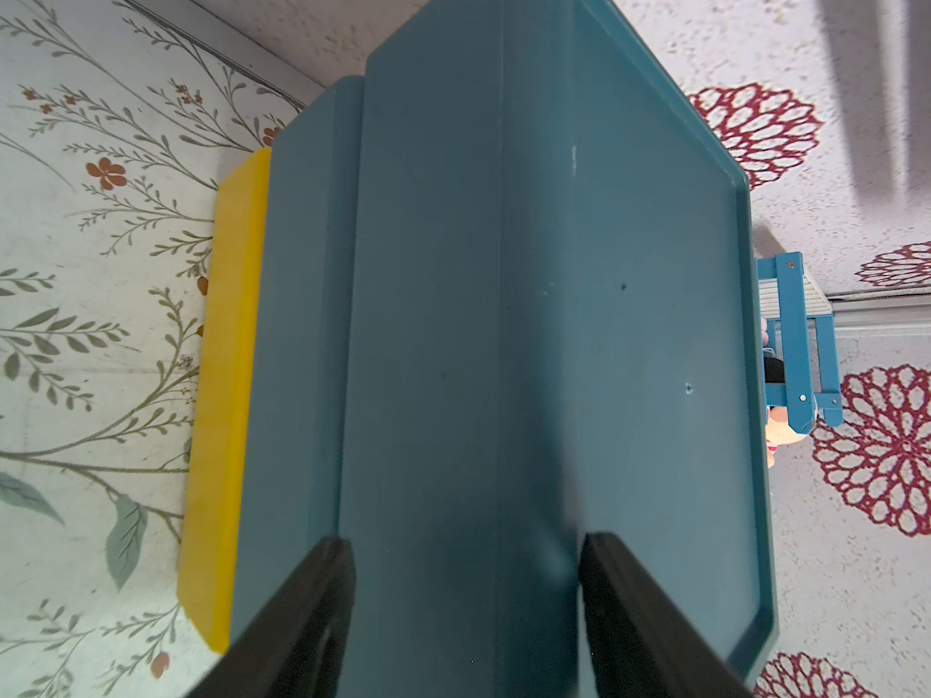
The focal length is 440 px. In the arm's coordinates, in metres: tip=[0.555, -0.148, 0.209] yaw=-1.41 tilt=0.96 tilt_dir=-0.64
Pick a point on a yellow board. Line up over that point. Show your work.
Yellow board: at (216, 471)
Where the gripper would land: (478, 556)
Error right in the image ≈ -0.010 m
Error up in the image ≈ -0.001 m
Image right, in the arm's axes = (cos(yaw), sin(yaw)) = (cos(-1.41), sin(-1.41)) = (0.160, -0.987)
Image up, in the arm's axes = (-sin(yaw), cos(yaw)) = (0.987, 0.160)
Move = error right * image right + error up * image up = -0.010 * (0.160, -0.987) + (-0.001) * (0.987, 0.160) = (-0.003, 0.010) m
New position = tip + move = (0.555, -0.148) + (-0.003, 0.010) = (0.552, -0.138) m
Distance to move = sqrt((-0.003)^2 + 0.010^2) = 0.010 m
Already lined up (within 0.02 m)? 0.010 < 0.02, so yes
